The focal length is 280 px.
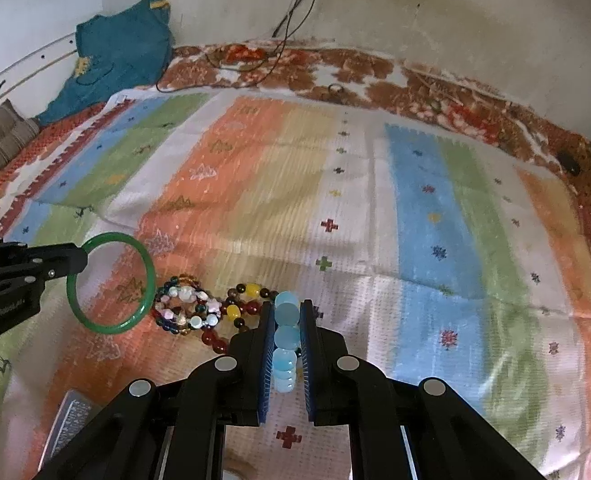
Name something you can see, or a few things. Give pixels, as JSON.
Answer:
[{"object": "pale blue bead bracelet", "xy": [285, 338]}]

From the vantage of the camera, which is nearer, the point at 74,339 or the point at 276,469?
the point at 276,469

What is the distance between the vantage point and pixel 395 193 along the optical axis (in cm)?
37.2

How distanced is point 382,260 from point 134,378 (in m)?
0.278

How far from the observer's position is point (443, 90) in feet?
2.008

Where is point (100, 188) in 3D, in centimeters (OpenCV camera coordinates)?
(-30.0, -8.2, 34.8)

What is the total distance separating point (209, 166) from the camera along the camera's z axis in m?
0.387

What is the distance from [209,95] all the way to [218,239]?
0.426 metres

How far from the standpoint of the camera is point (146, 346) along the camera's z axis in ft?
0.720

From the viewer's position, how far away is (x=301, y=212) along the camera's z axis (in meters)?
0.332

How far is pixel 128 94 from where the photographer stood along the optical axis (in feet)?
1.916

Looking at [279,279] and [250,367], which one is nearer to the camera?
[250,367]

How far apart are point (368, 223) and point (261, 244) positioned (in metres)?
0.131

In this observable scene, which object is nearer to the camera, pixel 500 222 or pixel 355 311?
pixel 355 311

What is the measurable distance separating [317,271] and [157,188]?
0.818 ft

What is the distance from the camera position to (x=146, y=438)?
0.045 meters

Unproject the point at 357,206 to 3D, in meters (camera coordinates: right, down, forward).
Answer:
(0.078, -0.043, 0.346)

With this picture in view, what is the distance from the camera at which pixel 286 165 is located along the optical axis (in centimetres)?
39.7
